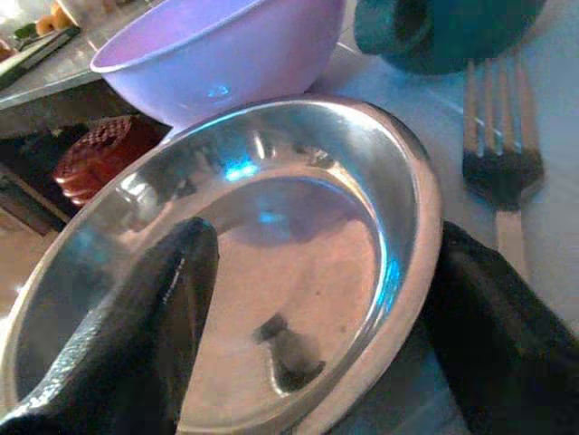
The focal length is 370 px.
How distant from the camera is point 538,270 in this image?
3.43 inches

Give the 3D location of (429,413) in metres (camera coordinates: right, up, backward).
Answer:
(0.029, -0.041, -0.075)

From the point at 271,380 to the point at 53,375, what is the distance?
66 millimetres

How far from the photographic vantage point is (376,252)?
11.7 cm

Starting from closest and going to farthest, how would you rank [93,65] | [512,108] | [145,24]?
[512,108] < [93,65] < [145,24]

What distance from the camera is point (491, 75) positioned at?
0.475ft

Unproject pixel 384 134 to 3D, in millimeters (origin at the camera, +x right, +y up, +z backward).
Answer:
(30, 24, -114)

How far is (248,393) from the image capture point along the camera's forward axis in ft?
0.350

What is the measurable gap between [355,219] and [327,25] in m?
0.088

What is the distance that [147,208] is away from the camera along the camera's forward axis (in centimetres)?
18.2

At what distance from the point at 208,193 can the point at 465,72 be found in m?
0.128

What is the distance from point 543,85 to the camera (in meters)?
0.133

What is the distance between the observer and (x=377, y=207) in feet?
0.407

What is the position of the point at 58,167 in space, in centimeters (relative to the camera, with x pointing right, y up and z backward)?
(-67.5, 13.1, -107.7)

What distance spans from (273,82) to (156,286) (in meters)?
0.121

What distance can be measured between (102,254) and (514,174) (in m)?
0.169

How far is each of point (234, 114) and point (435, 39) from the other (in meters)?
0.088

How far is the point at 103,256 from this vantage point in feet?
0.561

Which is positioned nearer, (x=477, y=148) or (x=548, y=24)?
(x=477, y=148)

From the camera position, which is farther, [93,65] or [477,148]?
[93,65]

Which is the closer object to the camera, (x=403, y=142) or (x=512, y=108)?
(x=403, y=142)

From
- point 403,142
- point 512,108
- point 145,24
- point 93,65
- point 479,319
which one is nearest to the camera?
point 479,319

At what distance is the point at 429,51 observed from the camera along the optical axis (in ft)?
0.491
